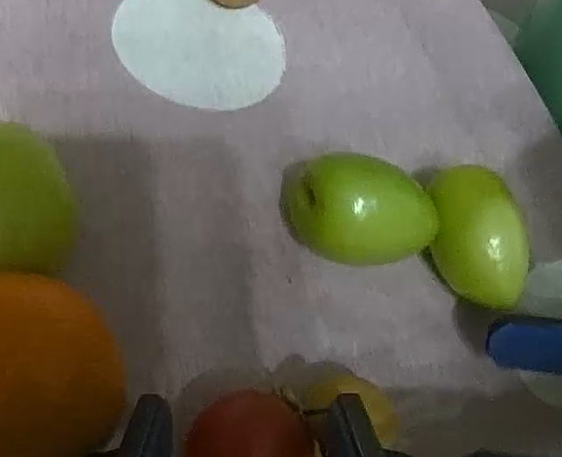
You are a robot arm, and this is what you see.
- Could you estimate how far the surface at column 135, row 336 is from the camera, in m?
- 0.139m
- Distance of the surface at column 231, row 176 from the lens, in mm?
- 173mm
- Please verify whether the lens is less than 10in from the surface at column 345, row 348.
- yep
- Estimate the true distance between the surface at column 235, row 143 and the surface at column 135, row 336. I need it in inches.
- 2.9in
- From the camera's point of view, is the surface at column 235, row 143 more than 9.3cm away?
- yep
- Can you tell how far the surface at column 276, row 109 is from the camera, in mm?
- 192mm
